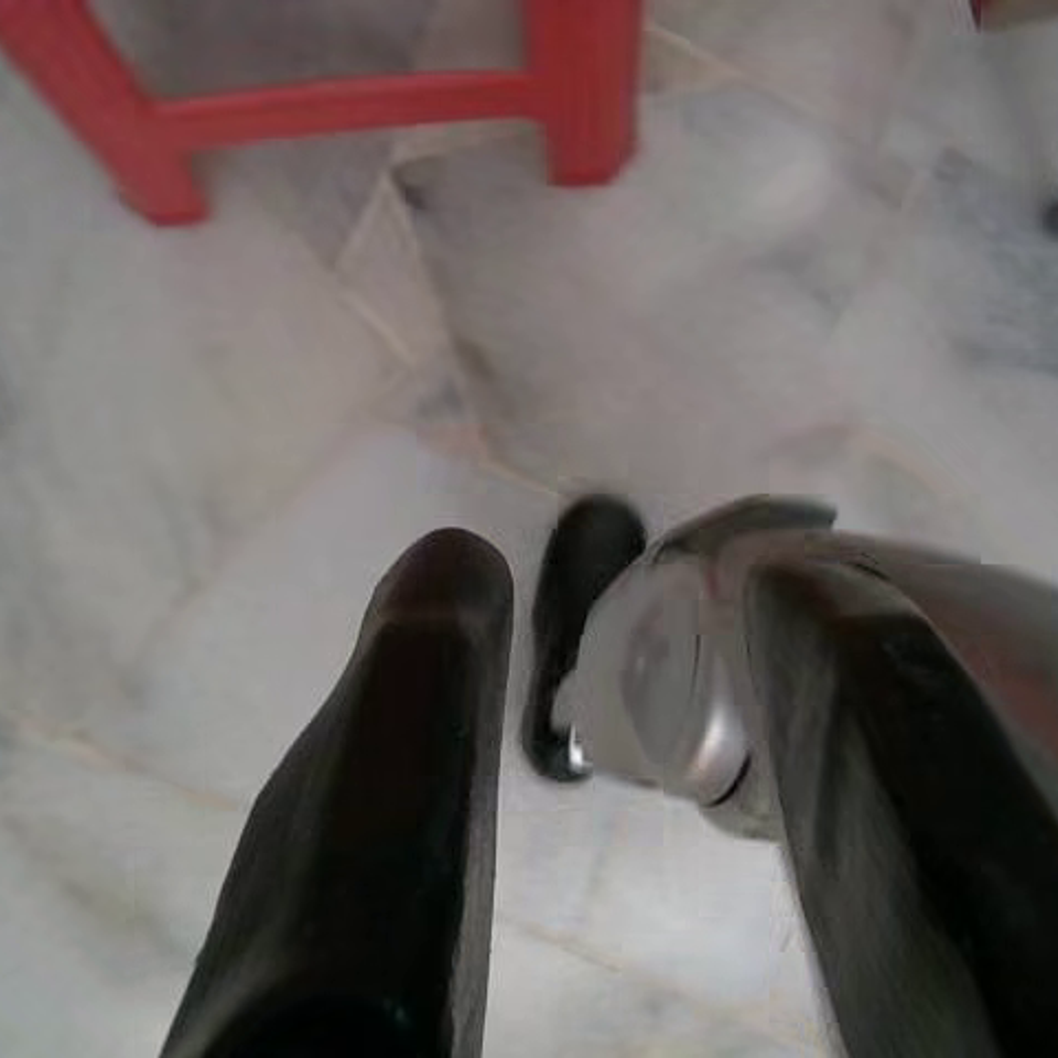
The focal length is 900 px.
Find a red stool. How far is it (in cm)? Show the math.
Pixel: (574, 89)
Edge pixels: (58, 112), (633, 112)
Span in the image = 633 - 58 = 575 px
Physical span ≈ 31.6 cm
Distance = focal length · physical span / span in the image = 900 · 31.6 / 575 = 49.5 cm
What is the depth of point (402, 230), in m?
0.615
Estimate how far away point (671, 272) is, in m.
0.625
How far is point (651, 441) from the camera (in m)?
0.629
